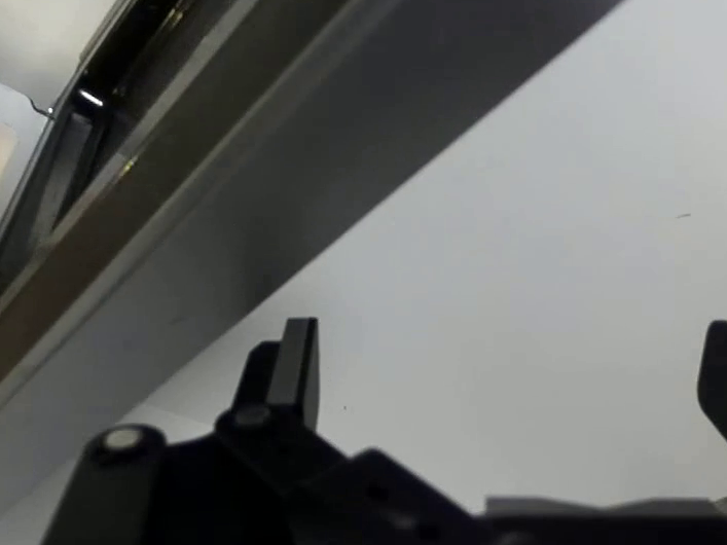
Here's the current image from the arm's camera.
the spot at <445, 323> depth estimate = 0.565 m
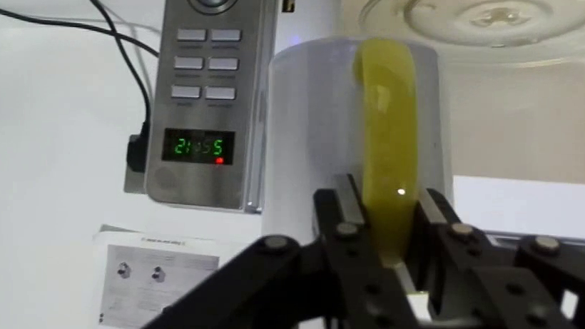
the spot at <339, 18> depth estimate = 0.373 m
